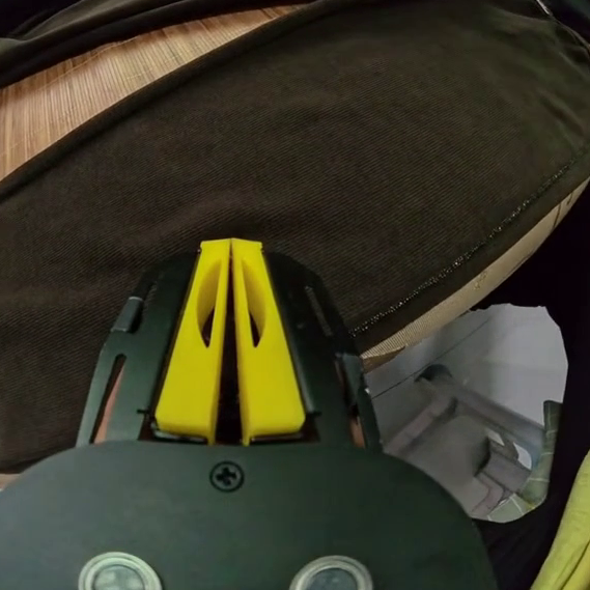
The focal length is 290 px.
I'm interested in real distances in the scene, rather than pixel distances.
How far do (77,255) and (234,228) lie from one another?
11.9 cm

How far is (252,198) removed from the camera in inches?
7.48

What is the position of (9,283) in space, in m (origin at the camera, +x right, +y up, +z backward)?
(-0.222, 0.000, -0.159)

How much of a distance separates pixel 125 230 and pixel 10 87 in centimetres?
32.0

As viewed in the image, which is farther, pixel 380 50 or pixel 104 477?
pixel 380 50

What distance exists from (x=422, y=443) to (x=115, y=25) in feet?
3.187

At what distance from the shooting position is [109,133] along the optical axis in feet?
0.604

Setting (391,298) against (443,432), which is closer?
(391,298)

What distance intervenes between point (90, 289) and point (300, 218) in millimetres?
154

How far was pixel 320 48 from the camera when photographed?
0.213 m

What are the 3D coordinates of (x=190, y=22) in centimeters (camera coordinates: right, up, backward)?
(-10.0, 30.1, -21.8)

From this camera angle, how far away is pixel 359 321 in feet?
0.633

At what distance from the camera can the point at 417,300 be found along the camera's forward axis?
0.206 meters

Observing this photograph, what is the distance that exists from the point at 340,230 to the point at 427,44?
0.243 m

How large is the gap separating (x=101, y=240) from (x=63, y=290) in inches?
1.87

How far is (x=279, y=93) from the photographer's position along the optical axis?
20.3 cm

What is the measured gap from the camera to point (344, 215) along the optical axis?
7.71 inches

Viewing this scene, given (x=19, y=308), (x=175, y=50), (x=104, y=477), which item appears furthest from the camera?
(x=175, y=50)

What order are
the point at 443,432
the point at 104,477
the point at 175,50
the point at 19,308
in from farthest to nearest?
the point at 443,432 > the point at 175,50 > the point at 19,308 > the point at 104,477

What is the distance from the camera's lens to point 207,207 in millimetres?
186

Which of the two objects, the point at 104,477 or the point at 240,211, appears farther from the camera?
the point at 240,211

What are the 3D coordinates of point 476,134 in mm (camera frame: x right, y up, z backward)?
(172, 132, -216)

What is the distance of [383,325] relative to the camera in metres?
0.201
